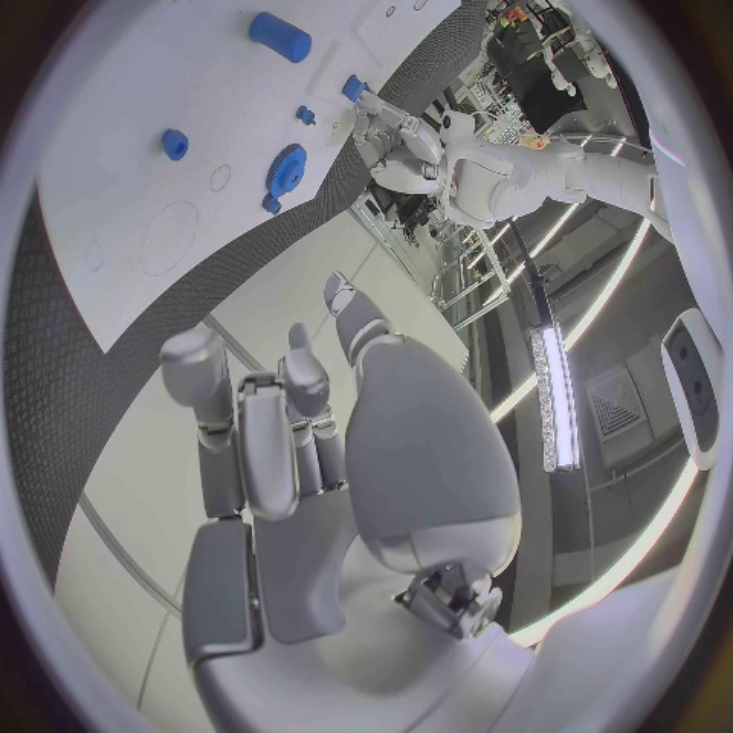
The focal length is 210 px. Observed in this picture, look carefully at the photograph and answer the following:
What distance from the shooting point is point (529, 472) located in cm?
172.9

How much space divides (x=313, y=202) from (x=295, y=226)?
0.212 feet

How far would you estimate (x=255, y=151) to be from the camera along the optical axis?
0.154 metres

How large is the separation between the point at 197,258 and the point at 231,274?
145mm

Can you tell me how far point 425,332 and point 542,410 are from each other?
0.968m

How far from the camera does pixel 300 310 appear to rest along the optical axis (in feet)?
4.073

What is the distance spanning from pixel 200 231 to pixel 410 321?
1.343 meters

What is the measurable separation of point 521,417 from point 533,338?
6.845 feet

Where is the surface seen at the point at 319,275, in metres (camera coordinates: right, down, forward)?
(-0.257, -0.477, 1.278)

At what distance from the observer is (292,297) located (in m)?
1.195

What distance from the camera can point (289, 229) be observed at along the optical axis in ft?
1.395

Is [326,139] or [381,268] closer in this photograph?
[326,139]

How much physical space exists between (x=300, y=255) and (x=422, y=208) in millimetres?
1239

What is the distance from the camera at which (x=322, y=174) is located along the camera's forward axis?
1.088 feet

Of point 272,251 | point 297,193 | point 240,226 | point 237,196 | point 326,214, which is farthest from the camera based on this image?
point 326,214

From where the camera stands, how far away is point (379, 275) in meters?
1.394

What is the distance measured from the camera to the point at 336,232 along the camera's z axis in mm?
1286

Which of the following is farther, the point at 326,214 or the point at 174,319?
the point at 326,214

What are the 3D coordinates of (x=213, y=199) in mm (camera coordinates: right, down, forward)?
(-148, -136, 151)

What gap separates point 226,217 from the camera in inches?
7.65

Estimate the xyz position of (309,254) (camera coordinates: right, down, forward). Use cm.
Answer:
(-31.7, -57.1, 120.9)

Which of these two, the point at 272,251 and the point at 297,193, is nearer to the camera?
the point at 297,193

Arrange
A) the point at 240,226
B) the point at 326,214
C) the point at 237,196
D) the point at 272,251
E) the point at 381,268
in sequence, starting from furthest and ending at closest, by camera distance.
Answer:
the point at 381,268, the point at 326,214, the point at 272,251, the point at 240,226, the point at 237,196
